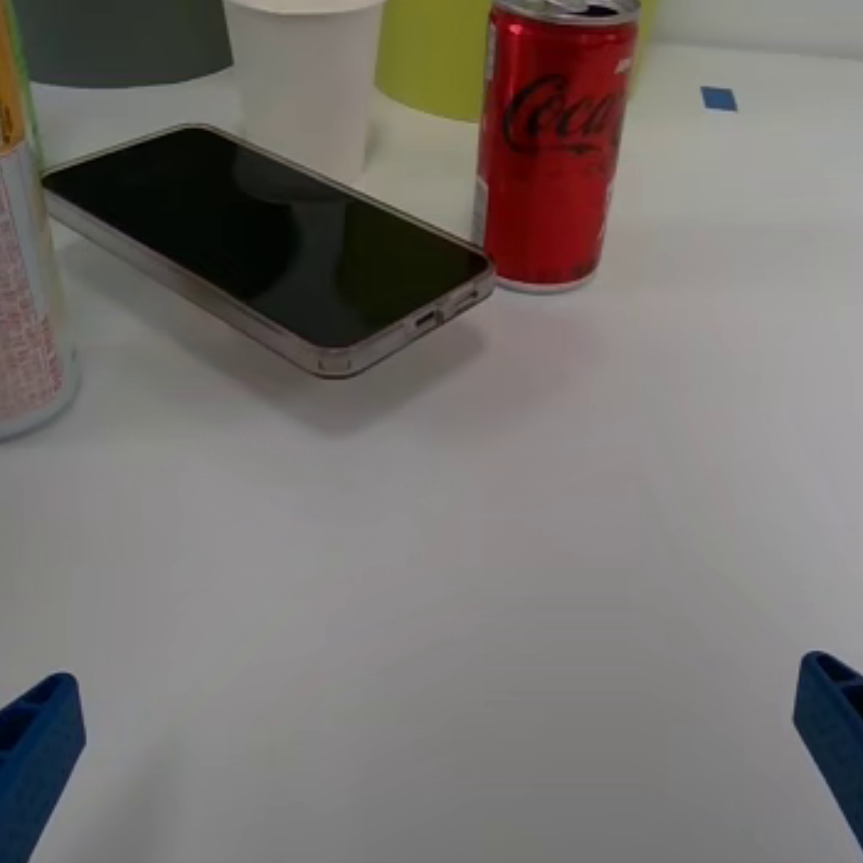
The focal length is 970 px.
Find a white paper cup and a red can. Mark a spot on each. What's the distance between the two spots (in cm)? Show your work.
White paper cup: at (306, 60), depth ≈ 38.9 cm
Red can: at (556, 72), depth ≈ 32.1 cm
Offset across the image ≈ 9.7 cm
Depth offset = 38.9 - 32.1 = 6.8 cm
Straight-line distance = √(offset across the image² + depth offset²) = √(9.7² + 6.8²) = 11.8 cm
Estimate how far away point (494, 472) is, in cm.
29.1
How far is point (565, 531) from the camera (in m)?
0.274
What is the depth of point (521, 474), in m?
0.291
